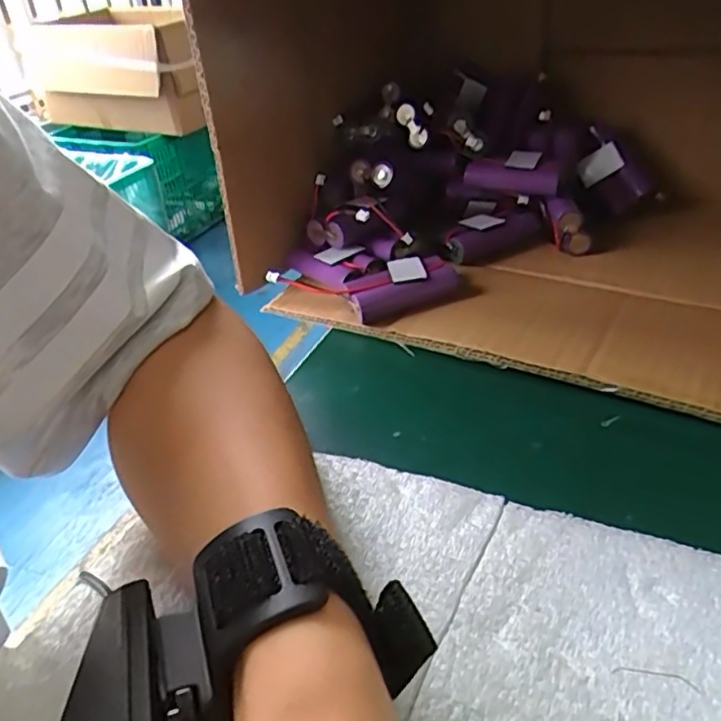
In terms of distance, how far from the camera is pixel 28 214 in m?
0.213

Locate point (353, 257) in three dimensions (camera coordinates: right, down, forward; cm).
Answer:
(-0.5, -6.8, 41.3)

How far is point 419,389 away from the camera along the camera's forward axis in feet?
1.202

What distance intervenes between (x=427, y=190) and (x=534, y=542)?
30.9 cm

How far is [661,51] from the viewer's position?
1.466 feet

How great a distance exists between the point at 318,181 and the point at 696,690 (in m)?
0.367

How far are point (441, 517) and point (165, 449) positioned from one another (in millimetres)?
110

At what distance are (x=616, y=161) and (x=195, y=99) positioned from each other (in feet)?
5.712

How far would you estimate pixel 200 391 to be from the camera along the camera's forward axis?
24.4cm

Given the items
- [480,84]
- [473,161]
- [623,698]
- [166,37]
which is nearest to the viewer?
[623,698]

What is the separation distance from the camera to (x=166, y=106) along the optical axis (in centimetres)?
194.3

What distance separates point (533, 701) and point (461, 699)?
0.071 feet

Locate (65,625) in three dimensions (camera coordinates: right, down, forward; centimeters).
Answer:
(-10.5, 9.4, 22.5)

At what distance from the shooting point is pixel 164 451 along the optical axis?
0.240 m

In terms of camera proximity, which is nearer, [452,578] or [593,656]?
[593,656]

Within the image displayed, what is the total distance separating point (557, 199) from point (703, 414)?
19.5cm

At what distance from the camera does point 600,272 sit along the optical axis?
1.346ft

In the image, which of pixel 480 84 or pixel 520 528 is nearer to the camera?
pixel 520 528

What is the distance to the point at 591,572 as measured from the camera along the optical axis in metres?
0.222

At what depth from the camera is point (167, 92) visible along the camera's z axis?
192.3 centimetres

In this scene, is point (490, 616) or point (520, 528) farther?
point (520, 528)

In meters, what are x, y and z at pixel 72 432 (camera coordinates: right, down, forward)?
(-0.122, 0.031, 0.267)

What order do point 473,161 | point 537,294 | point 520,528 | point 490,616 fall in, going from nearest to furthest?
point 490,616 < point 520,528 < point 537,294 < point 473,161
